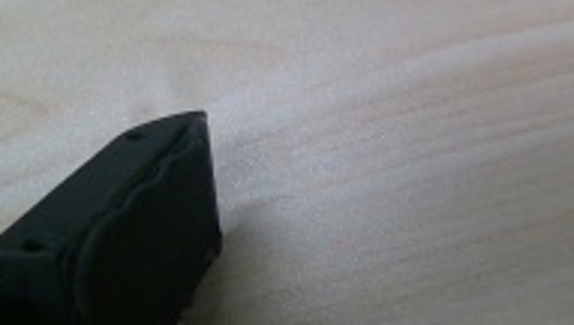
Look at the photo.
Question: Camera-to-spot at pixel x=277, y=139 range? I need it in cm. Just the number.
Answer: 11.7

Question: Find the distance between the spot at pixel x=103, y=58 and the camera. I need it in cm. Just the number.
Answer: 13.1

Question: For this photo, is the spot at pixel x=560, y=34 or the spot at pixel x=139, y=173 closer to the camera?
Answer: spot at pixel x=139, y=173

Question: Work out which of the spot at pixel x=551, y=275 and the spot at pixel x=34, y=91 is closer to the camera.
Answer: spot at pixel x=551, y=275

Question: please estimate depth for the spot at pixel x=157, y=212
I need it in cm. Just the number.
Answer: 8.0

